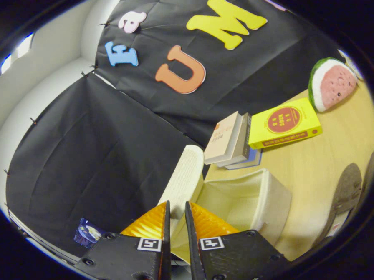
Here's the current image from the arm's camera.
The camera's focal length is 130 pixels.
**What's the straight distance from the yellow book near (285, 123) over to the surface at (128, 114)?**
About 104.4 cm.

**Which of the two, the surface at (244, 222) or the yellow book near (285, 123), is further from the camera?**
The yellow book near (285, 123).

**Could you estimate how far the surface at (263, 138) is from the camera?**
About 41.1 cm.

**Which of the surface at (128, 114) and the surface at (270, 86) is at the greater distance from the camera?**
The surface at (128, 114).

**Give me the depth of the surface at (117, 111).**
About 98.3 cm.

